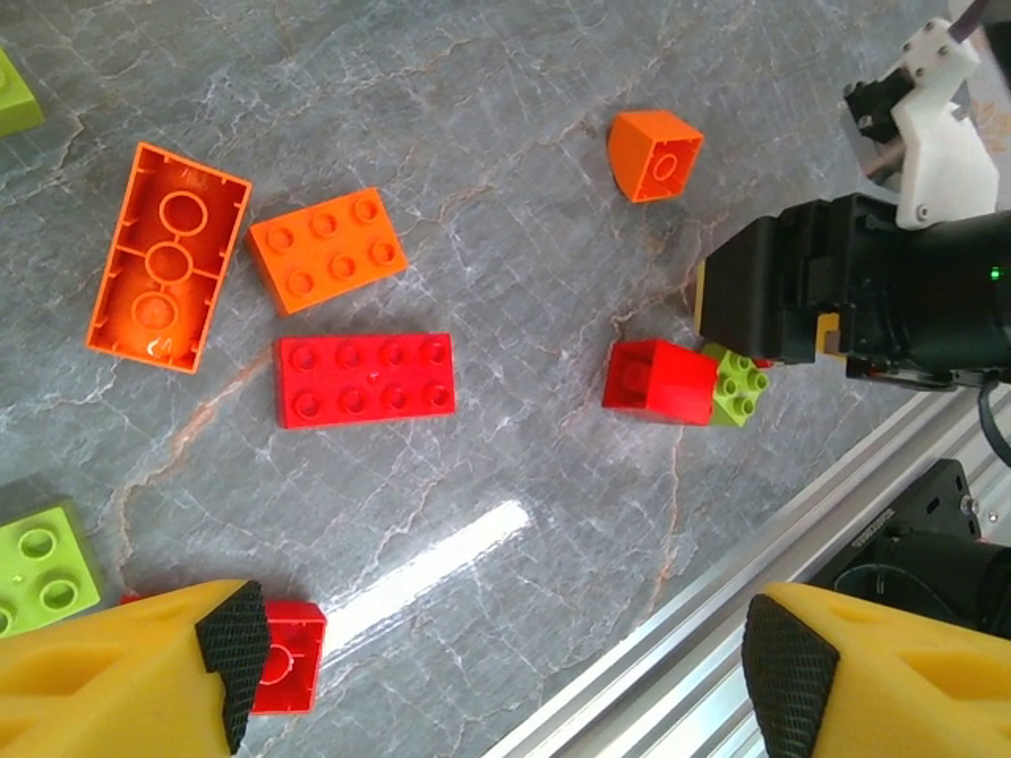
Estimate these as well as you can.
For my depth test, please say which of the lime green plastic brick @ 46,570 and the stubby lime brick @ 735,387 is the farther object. The stubby lime brick.
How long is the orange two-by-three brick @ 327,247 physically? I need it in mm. 48 millimeters.
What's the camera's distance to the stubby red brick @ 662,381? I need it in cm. 27.3 centimeters.
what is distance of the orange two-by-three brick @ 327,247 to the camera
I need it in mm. 218 millimeters.
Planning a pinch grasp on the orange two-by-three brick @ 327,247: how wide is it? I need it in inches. 1.3 inches.
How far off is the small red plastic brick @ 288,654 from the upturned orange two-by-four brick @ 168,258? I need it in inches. 5.3 inches.
